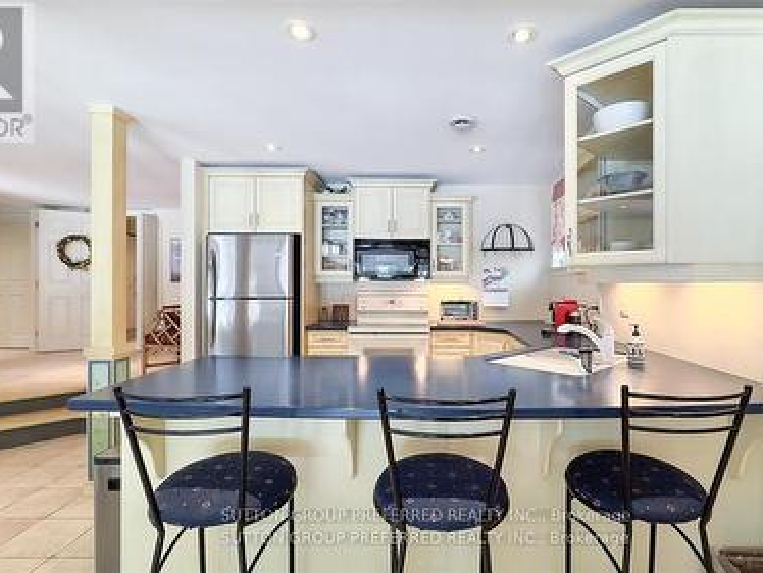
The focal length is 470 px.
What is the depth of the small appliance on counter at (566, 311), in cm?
368.9
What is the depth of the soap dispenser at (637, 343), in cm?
219.5
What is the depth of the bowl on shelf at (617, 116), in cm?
193.9
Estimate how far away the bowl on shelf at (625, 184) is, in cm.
197.5
